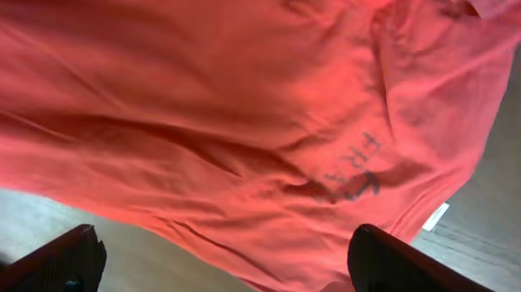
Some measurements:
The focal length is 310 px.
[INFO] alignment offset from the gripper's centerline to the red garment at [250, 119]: 1 inch to the right, then 1 inch down
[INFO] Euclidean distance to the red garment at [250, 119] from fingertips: 10 inches
